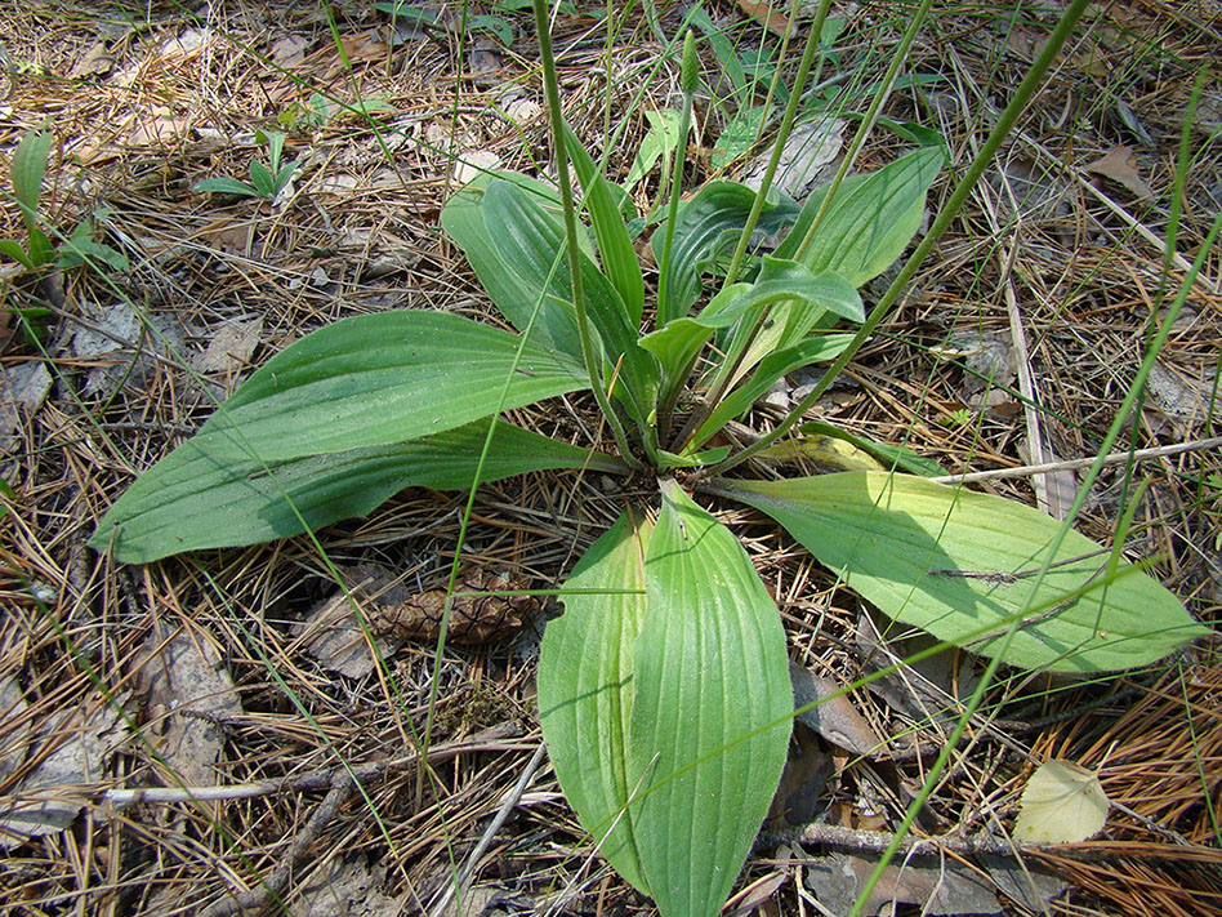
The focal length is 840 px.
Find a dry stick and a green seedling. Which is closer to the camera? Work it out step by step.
Dry stick: pixel (320, 778), depth ~ 23.1 cm
Green seedling: pixel (258, 173), depth ~ 34.1 cm
Depths: 23.1 < 34.1
Closer to the camera: dry stick
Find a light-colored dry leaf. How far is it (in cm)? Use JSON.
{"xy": [187, 704], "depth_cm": 24.3}
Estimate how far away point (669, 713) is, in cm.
22.9
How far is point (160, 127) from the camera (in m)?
0.364
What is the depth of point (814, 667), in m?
0.266
